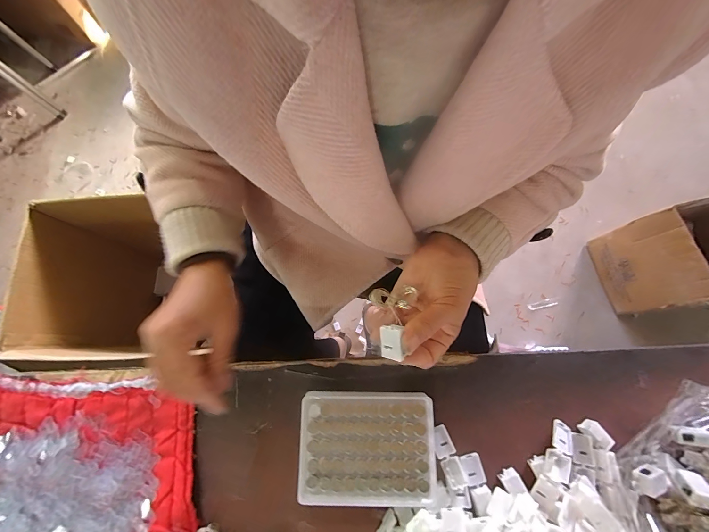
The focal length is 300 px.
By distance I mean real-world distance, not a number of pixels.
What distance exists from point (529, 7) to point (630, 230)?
3.466 feet

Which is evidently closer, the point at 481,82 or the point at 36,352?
the point at 481,82

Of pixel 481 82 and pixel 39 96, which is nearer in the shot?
pixel 481 82

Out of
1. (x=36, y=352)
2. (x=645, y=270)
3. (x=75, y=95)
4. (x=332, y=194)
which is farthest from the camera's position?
(x=75, y=95)

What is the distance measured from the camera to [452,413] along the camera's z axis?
1.054 ft

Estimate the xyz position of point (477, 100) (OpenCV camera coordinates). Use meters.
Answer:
(0.076, -0.102, 0.186)

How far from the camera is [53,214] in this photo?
27.61 inches

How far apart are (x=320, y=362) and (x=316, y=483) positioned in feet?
0.364

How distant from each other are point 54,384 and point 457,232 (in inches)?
18.32

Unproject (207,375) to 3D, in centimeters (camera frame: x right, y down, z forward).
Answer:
(-12.9, 9.6, 26.4)

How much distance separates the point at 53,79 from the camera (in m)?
1.350

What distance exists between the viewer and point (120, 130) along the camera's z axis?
1273 mm

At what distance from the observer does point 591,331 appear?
1028mm

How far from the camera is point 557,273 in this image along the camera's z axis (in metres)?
1.083

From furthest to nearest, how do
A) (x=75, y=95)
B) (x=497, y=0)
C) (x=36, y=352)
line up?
(x=75, y=95) → (x=36, y=352) → (x=497, y=0)

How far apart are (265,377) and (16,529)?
0.874ft

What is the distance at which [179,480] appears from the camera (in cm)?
30.4

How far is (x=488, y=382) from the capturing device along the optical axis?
1.100ft

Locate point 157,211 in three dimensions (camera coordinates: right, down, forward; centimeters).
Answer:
(-20.7, -5.7, 31.6)

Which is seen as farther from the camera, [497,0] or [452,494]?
[452,494]

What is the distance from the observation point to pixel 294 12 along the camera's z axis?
0.482 feet

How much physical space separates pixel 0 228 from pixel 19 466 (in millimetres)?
1382

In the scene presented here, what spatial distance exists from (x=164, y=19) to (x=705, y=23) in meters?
0.306
